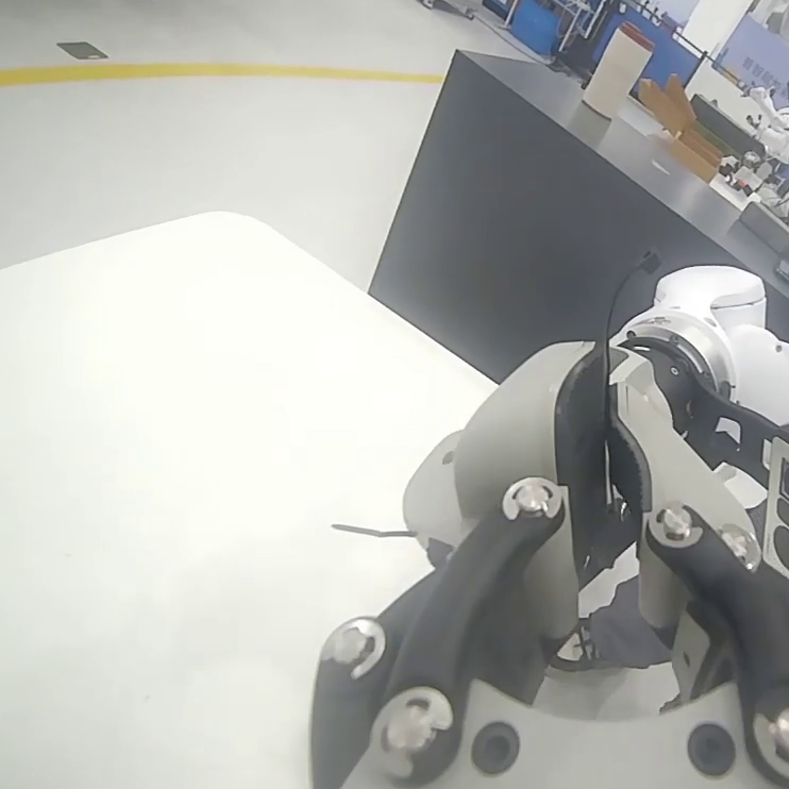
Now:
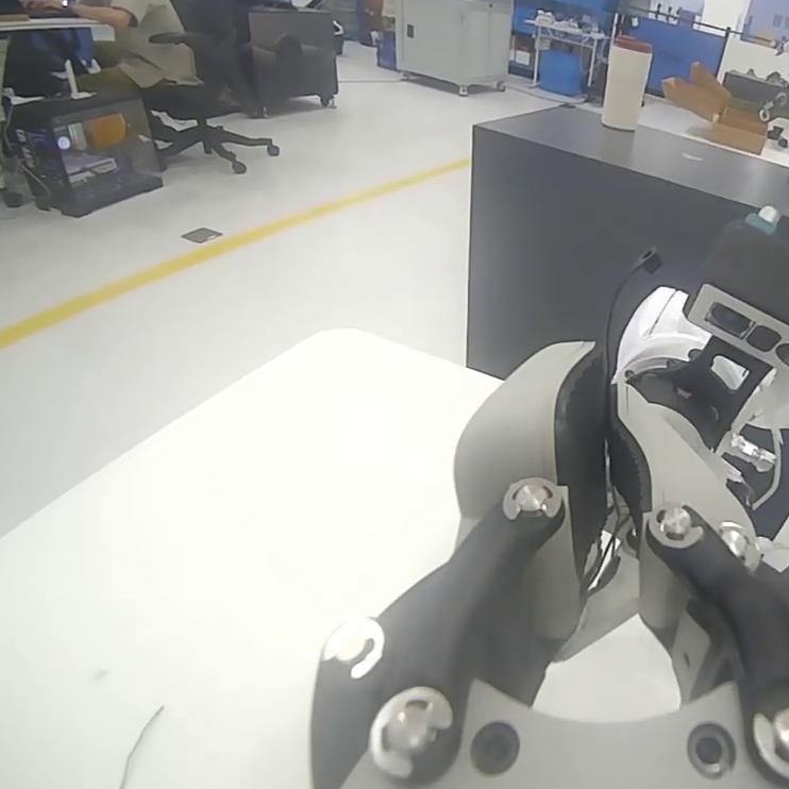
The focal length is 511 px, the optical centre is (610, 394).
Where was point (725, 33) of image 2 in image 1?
[701, 55]
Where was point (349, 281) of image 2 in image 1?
[244, 158]
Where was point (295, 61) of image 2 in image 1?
out of view
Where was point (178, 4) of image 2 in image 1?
out of view
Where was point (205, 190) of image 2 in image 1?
[103, 2]
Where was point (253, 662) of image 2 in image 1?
[68, 573]
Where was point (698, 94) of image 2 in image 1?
[667, 104]
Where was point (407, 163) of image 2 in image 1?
[346, 54]
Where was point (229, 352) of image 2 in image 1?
[76, 193]
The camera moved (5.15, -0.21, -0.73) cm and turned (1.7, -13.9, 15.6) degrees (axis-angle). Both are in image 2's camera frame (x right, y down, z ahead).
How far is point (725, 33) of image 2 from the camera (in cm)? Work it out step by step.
Match in image 1: (701, 55)
Lens distortion: too large to triangulate
Estimated depth ~ 543.2 cm
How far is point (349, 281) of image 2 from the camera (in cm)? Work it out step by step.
Match in image 1: (244, 158)
Lens distortion: too large to triangulate
Estimated depth ~ 205.2 cm
